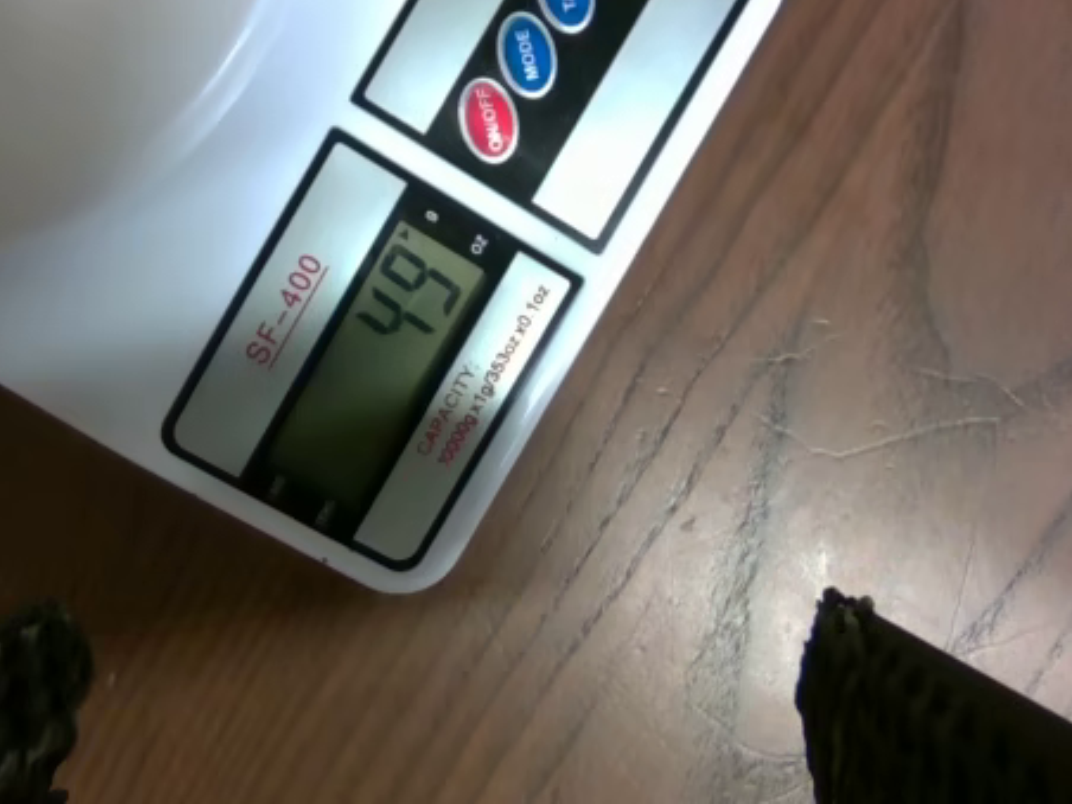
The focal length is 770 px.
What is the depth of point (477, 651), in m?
0.169
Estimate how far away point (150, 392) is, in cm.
14.4
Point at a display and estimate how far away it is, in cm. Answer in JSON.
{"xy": [354, 416], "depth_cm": 14.8}
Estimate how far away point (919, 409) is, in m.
0.168
